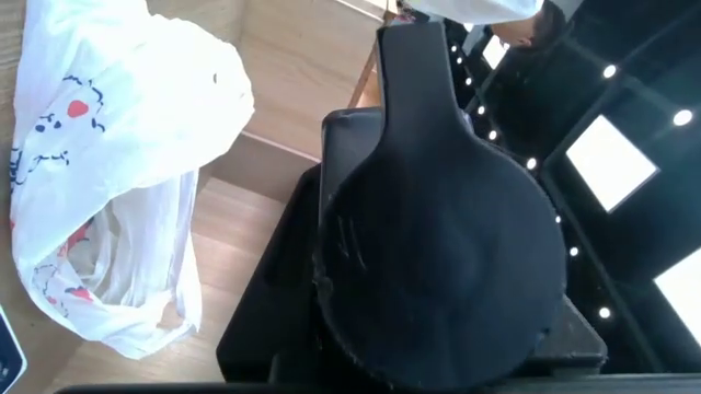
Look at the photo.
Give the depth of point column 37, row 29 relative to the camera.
Looks like 0.234 m.
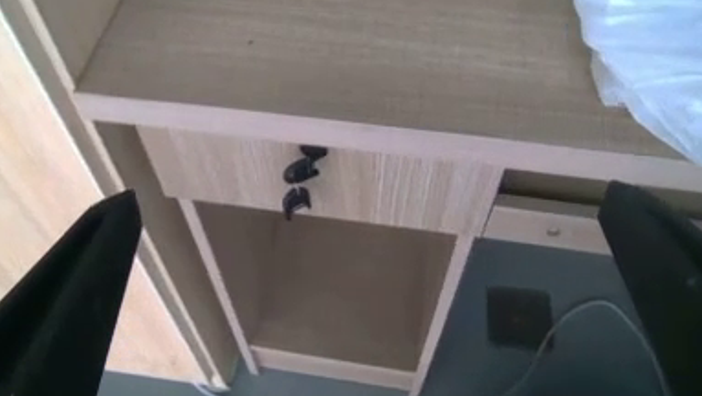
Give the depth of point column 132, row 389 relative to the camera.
Looks like 0.989 m.
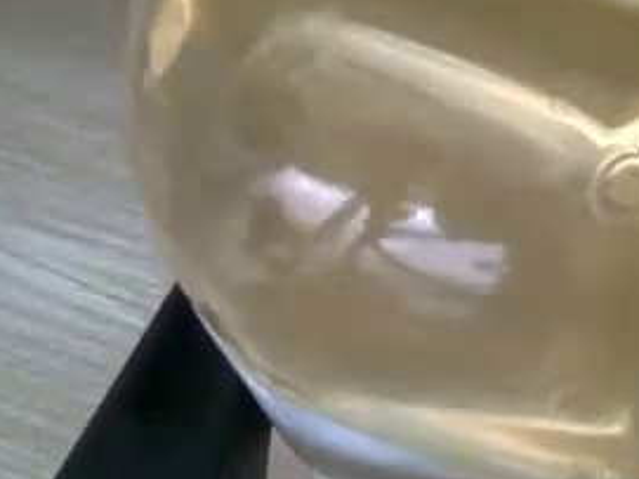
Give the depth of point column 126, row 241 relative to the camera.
Looks like 0.226 m.
